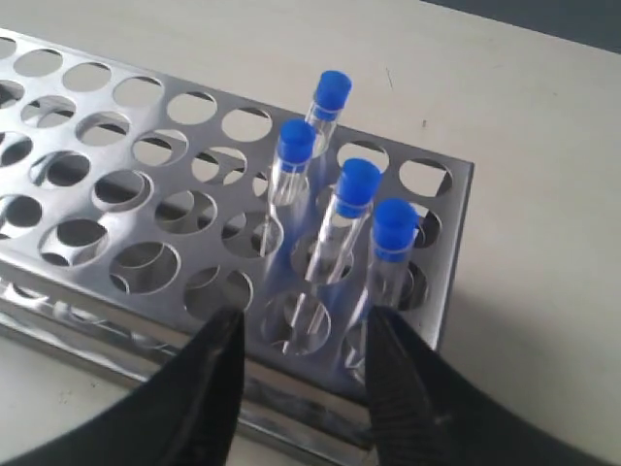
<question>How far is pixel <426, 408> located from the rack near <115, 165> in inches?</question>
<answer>About 5.7 in.</answer>
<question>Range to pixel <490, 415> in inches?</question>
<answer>Roughly 2.9 in from the viewpoint.</answer>
